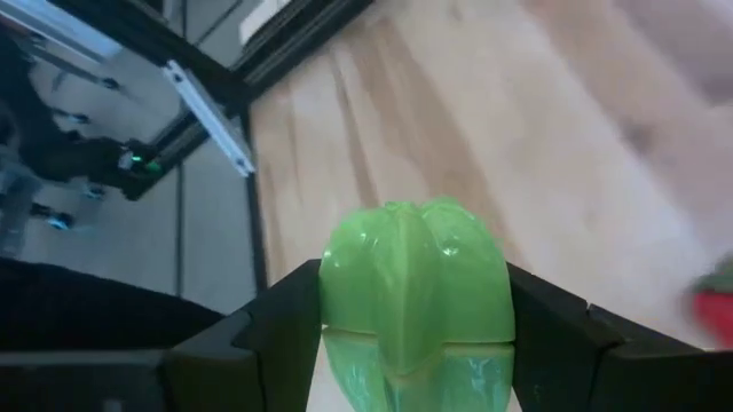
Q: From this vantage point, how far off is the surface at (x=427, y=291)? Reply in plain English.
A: Maybe 79 mm.
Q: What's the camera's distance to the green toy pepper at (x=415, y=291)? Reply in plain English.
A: 78 mm or so.
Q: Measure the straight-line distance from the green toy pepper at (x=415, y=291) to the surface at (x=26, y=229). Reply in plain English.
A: That's roughly 4006 mm.
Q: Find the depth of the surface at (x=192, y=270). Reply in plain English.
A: It's about 1904 mm away.
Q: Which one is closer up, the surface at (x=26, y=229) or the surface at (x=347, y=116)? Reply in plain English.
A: The surface at (x=347, y=116) is nearer.
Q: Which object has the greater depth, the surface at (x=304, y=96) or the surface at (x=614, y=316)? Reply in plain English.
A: The surface at (x=304, y=96), by depth.
